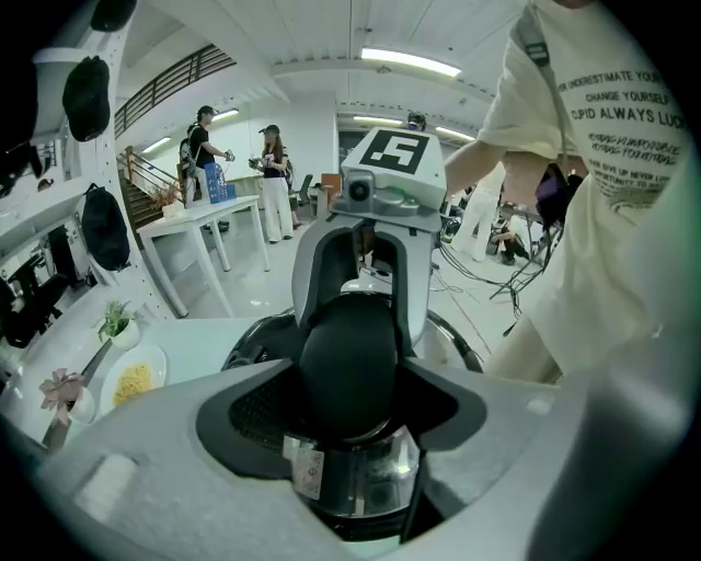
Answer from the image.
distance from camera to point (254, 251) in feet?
Roughly 6.6 feet
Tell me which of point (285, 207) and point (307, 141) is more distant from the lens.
Point (307, 141)
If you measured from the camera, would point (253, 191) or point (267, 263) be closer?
Point (267, 263)
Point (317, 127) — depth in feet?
Roughly 9.6 feet
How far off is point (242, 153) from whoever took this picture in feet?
Roughly 9.8 feet
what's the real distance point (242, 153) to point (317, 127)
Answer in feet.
Roughly 6.1 feet
